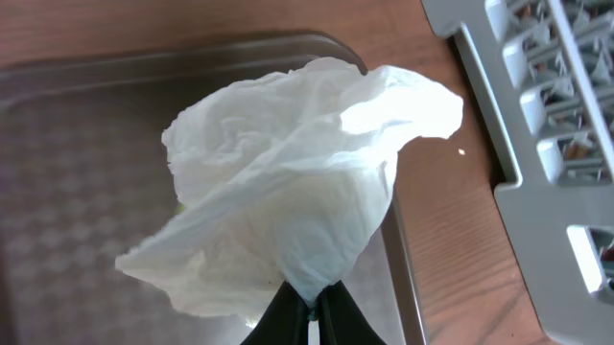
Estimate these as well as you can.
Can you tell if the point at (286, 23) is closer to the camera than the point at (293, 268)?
no
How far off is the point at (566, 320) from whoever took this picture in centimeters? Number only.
27.3
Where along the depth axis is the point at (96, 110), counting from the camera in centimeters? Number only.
23.0
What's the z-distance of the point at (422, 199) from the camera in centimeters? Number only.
28.8
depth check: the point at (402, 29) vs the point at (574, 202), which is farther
point at (402, 29)
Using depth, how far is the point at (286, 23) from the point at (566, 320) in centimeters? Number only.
35.9
